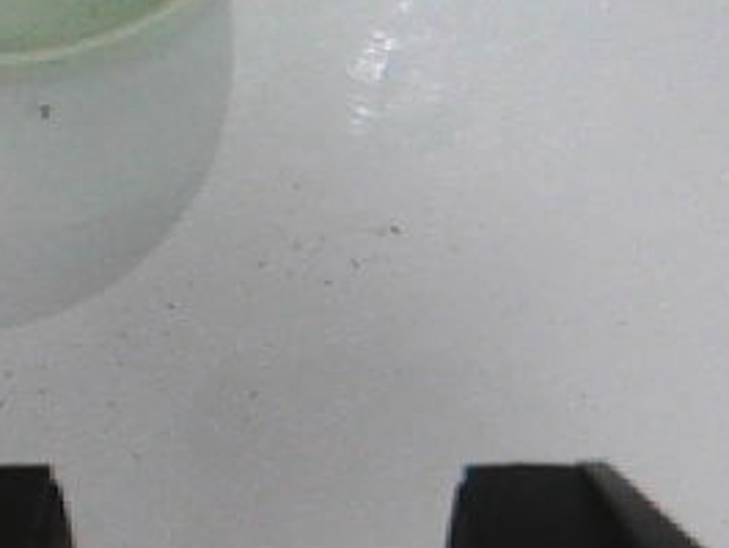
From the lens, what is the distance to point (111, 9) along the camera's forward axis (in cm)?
33.0

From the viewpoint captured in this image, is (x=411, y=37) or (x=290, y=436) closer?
(x=290, y=436)

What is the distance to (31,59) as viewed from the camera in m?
0.268

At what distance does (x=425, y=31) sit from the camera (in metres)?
0.350

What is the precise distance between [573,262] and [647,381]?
0.108 ft

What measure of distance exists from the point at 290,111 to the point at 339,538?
10.5 centimetres

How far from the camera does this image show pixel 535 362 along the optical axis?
13.08 inches

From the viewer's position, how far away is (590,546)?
10.5cm

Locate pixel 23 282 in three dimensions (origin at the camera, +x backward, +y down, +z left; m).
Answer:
(-0.319, 0.002, 0.082)

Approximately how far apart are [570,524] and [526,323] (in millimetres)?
228

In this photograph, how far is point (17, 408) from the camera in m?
0.312

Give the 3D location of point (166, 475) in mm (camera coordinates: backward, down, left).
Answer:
(-314, 47, 46)

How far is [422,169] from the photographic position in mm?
340

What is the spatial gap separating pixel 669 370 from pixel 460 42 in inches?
3.79

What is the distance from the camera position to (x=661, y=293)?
34.1cm

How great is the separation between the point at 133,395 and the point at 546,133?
12.3cm

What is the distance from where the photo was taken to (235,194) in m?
0.332

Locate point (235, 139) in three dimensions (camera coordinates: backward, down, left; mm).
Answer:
(-335, -34, 32)

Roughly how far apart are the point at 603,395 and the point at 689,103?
80 mm
